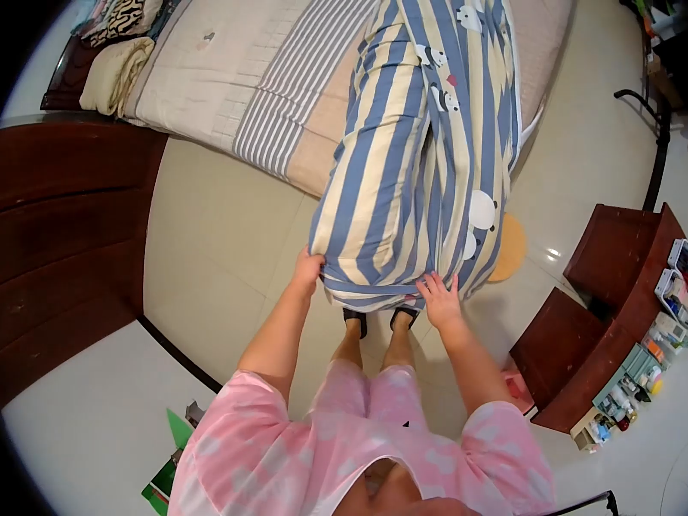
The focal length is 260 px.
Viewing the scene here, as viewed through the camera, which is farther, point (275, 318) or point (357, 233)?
point (357, 233)

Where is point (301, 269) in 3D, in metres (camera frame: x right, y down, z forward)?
(-0.091, 0.024, 0.558)

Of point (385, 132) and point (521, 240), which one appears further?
point (521, 240)

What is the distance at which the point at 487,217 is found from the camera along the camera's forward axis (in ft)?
1.865

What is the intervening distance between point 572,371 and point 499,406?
67.4 cm

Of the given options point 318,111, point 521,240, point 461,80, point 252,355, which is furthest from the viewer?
point 521,240

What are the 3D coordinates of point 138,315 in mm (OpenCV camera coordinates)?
(-1803, 469, 1729)

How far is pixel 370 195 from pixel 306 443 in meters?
0.442

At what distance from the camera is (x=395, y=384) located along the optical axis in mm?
701

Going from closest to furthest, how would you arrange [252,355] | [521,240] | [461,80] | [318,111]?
[252,355]
[461,80]
[318,111]
[521,240]

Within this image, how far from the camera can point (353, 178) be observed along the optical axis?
0.510m

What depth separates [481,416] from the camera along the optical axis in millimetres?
296

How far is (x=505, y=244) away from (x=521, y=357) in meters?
0.593

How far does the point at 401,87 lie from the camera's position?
0.466 metres

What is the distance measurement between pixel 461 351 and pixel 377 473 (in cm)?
26.9

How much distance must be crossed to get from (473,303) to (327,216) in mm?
875

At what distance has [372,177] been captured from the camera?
0.503 m

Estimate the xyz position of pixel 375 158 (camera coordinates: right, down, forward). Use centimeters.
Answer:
(5.8, -19.8, 49.5)

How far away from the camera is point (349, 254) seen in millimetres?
552

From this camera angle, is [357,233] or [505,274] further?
[505,274]

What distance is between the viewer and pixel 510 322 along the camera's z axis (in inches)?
41.18

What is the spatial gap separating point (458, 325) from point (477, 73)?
0.589 meters

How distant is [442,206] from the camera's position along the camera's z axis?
58.4 cm
